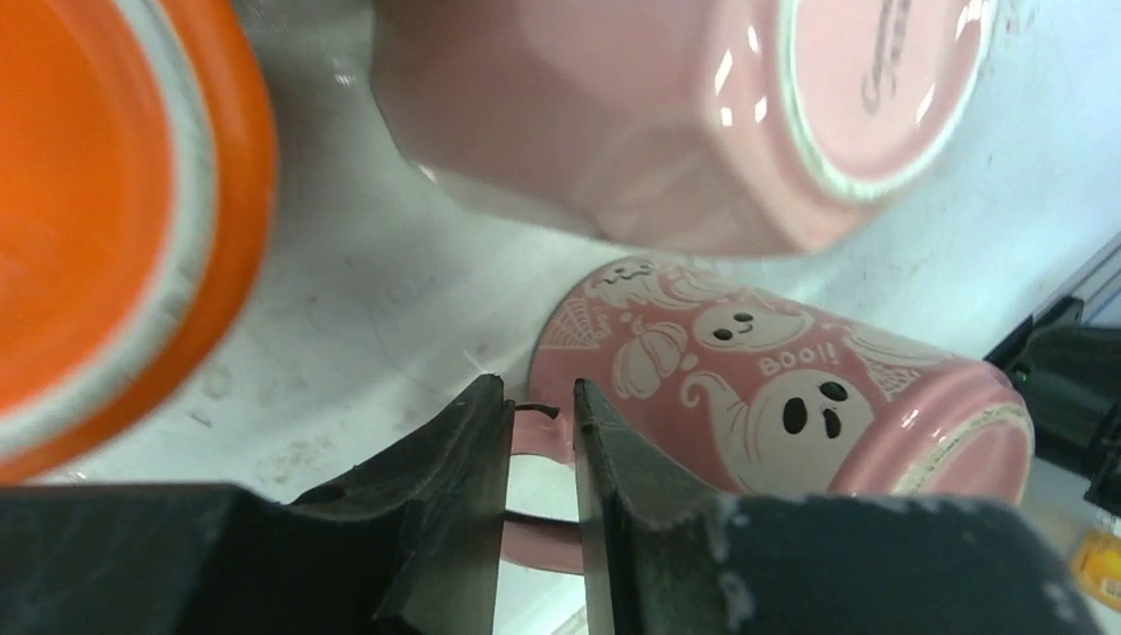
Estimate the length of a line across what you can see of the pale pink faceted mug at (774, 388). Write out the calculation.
Real size: about 13.4 cm
Opposite edges: (535, 349), (1031, 430)
Size in pixels = sqrt((1031 - 535)^2 + (430 - 349)^2) = 503 px
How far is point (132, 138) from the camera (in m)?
0.060
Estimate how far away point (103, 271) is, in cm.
6.2
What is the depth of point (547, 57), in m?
0.083
